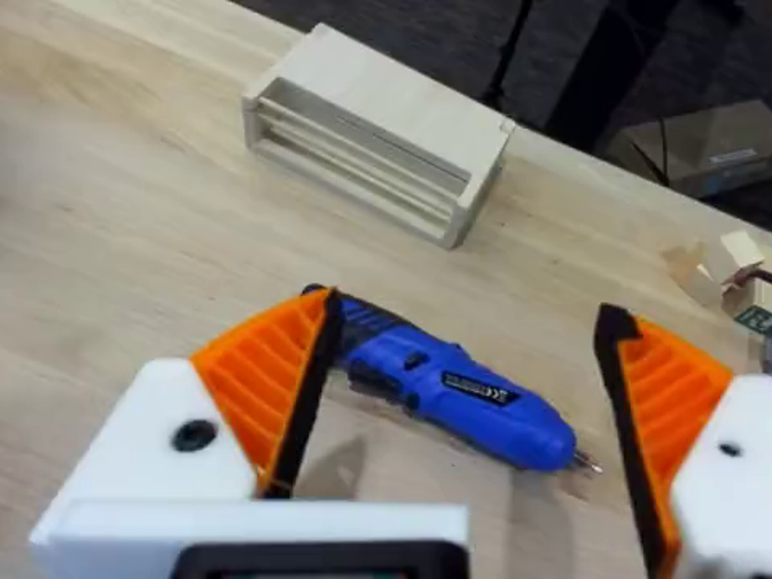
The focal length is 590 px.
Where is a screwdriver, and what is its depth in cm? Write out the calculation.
Position in the image: (406, 367)
Opposite edges: (448, 429), (478, 366)
Apparent size = sqrt((478 - 448)^2 + (429 - 366)^2) = 70 px
Physical size ≈ 4.4 cm
Distance from the camera = focal length * physical size / apparent size = 590 * 4.4 / 70 = 37.1 cm
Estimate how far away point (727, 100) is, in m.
2.201
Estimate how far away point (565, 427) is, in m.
0.368
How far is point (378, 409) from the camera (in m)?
0.385
